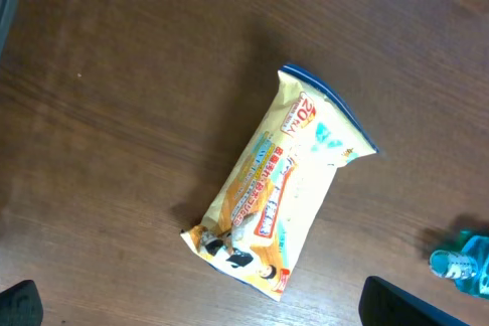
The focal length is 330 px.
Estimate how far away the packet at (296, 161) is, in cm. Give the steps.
Physical size ≈ 19.7 cm
Edge pixels: (227, 274), (337, 96)
Size in the image = √((337 - 227)² + (274 - 96)²) = 209 px
Depth = focal length × physical size / size in the image = 330 × 19.7 / 209 = 31.1 cm
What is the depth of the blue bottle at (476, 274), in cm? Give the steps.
Physical size ≈ 7.0 cm
Edge pixels: (476, 235), (476, 296)
Size in the image = 296 - 235 = 61 px
Depth = focal length × physical size / size in the image = 330 × 7.0 / 61 = 37.9 cm
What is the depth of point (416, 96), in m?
0.364
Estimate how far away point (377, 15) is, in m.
0.343
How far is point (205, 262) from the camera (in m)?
0.354
